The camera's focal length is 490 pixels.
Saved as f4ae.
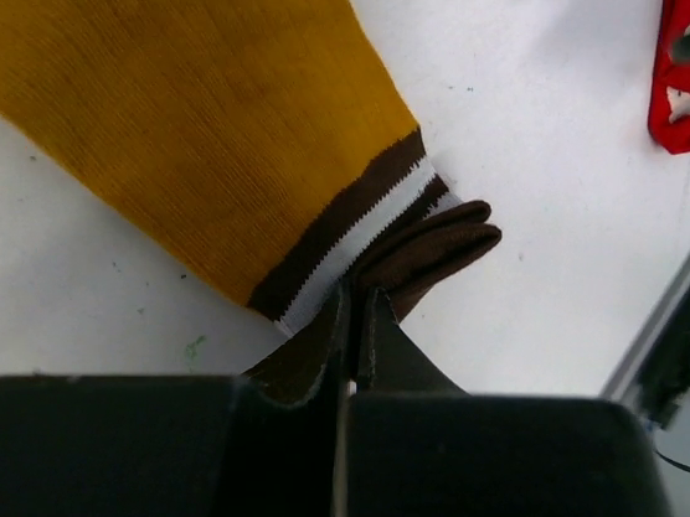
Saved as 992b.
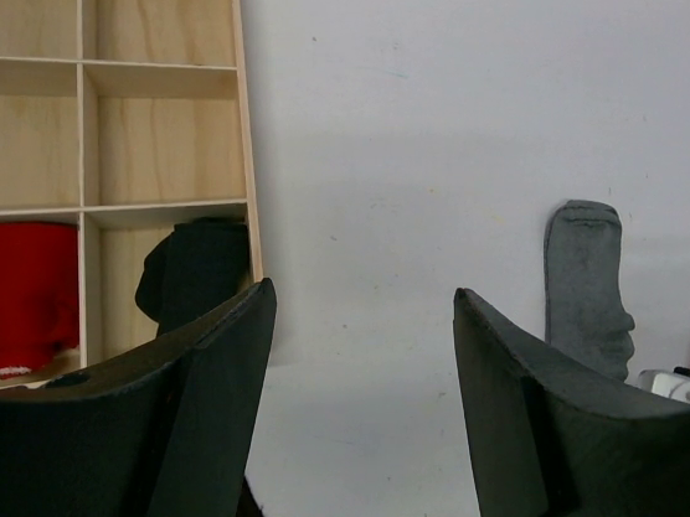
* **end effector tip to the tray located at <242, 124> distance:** 26 centimeters
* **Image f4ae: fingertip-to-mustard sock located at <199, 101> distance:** 7 centimeters
